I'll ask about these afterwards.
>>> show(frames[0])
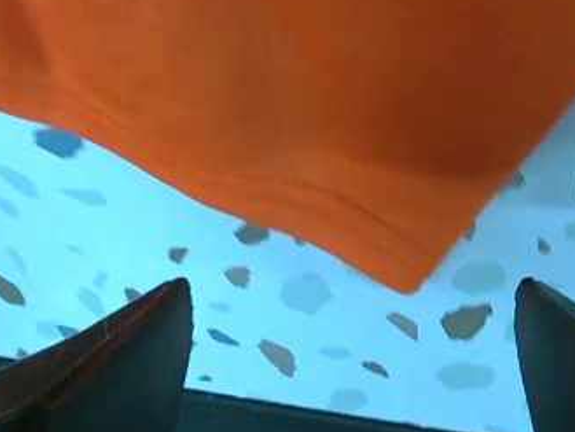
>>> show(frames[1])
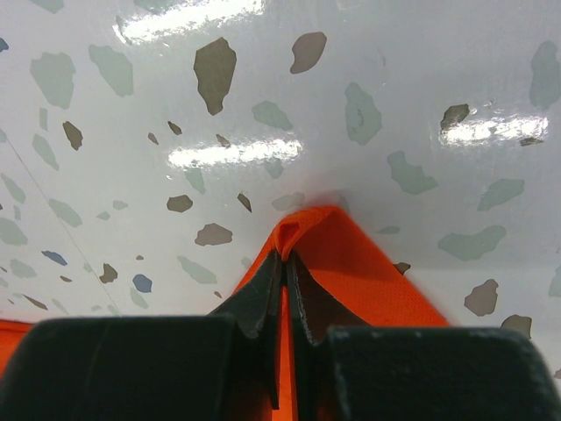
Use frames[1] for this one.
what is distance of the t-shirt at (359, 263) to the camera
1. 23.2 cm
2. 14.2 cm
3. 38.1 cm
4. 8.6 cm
2
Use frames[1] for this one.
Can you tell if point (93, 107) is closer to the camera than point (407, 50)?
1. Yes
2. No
2
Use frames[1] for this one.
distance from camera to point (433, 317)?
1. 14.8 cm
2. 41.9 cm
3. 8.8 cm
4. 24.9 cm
1
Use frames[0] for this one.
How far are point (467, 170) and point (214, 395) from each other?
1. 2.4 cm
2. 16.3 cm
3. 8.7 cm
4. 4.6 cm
2
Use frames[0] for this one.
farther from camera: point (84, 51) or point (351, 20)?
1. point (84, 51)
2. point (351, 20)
1
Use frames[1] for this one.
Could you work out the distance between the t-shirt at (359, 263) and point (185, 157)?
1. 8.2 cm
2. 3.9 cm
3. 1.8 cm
1
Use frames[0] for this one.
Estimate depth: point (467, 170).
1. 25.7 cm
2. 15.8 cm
2
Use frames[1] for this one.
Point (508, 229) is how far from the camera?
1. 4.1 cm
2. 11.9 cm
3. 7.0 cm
2
